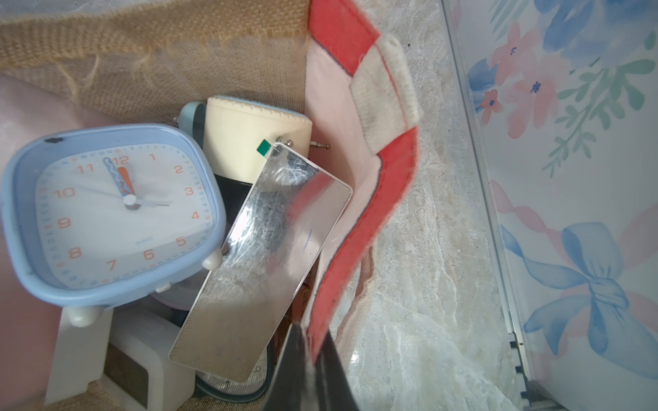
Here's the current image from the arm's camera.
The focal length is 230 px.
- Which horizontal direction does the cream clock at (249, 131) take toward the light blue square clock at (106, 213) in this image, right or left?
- left
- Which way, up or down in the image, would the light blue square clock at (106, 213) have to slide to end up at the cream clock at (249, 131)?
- up
